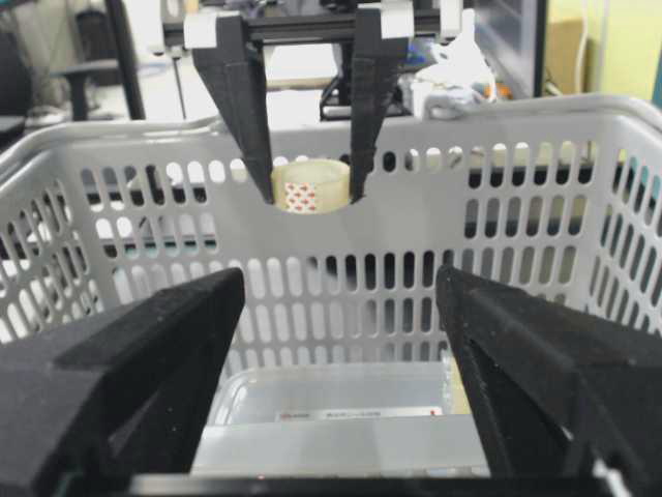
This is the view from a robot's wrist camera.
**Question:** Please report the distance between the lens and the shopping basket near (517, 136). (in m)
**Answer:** Looks like 0.37 metres.

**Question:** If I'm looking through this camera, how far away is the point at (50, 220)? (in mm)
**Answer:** 372 millimetres.

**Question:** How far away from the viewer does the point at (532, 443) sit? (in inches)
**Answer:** 5 inches, roughly.

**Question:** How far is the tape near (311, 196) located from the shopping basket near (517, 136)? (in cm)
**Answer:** That's roughly 15 centimetres.

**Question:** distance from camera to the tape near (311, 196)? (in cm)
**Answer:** Around 27 centimetres.

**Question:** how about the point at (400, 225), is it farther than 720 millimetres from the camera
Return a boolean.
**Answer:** false

